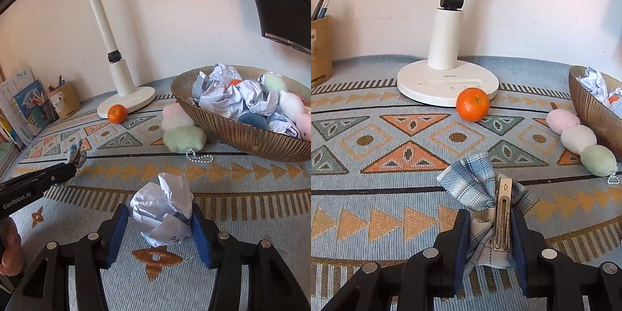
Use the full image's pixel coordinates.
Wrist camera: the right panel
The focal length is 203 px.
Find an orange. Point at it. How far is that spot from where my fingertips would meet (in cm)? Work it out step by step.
Where the fingertips would meet: at (488, 216), depth ~ 13.1 cm
Orange: at (473, 104), depth ~ 21.5 cm
Ahead = object depth - fingertip depth = 21.5 - 13.1 = 8.4 cm
Right of the fingertips ~ -1.7 cm
Down from the fingertips ~ -10.0 cm
Distance = sqrt(ahead**2 + right**2 + down**2) = sqrt(8.4**2 + (-1.7)**2 + (-10.0)**2) = 13.2 cm
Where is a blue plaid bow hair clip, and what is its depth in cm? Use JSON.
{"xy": [488, 203], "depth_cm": 12.5}
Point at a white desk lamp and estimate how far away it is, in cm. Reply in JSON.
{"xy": [447, 82], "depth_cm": 26.4}
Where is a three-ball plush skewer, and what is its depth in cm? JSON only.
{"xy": [578, 139], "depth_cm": 21.6}
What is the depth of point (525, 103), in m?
0.305
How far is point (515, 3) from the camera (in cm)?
29.5
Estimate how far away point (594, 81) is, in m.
0.283
